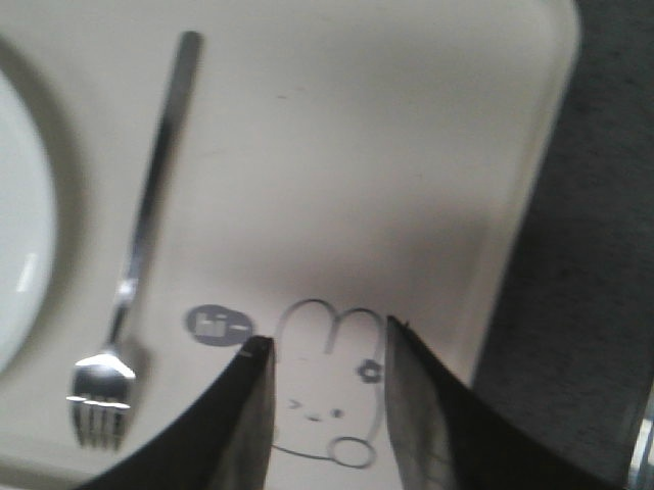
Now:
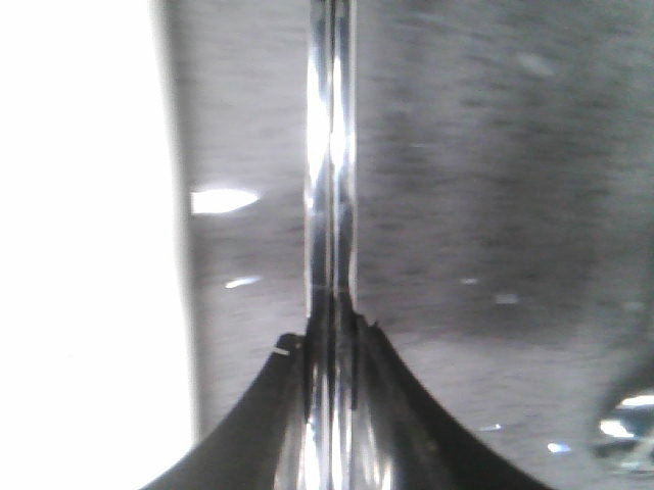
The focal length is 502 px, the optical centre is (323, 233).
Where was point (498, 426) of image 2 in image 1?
out of view
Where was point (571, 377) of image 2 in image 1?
out of view
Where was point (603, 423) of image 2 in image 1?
out of view
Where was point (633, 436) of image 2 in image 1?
out of view
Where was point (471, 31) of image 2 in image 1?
out of view
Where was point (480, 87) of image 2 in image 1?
out of view
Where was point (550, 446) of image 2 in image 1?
out of view
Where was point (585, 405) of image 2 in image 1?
out of view
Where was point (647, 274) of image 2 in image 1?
out of view
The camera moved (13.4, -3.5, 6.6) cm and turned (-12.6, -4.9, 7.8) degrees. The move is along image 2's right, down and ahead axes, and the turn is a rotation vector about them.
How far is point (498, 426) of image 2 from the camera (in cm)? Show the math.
Same point in image 1: out of view, so can't triangulate
Depth by eye ≈ 16.8 cm
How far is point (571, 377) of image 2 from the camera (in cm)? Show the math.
Same point in image 1: out of view, so can't triangulate
Depth by eye ≈ 16.2 cm
